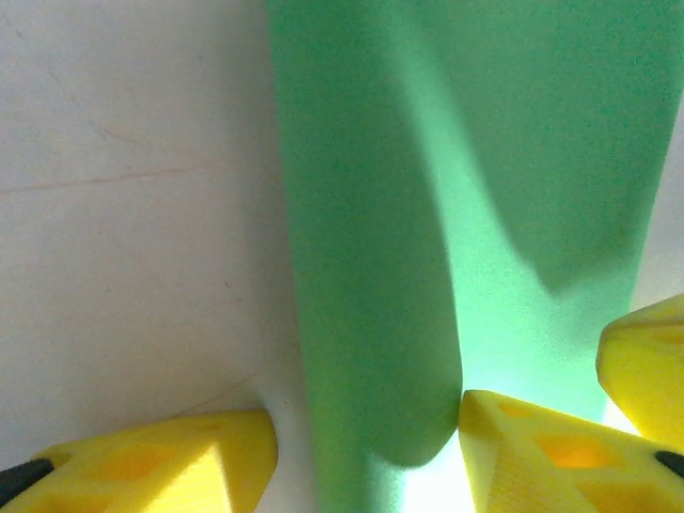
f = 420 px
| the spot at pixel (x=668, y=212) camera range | 9.8 cm |
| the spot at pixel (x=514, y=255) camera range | 8.6 cm |
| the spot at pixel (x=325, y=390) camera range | 8.2 cm |
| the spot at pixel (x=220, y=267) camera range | 6.7 cm |
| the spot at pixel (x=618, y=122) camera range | 8.3 cm |
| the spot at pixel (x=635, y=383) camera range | 9.0 cm |
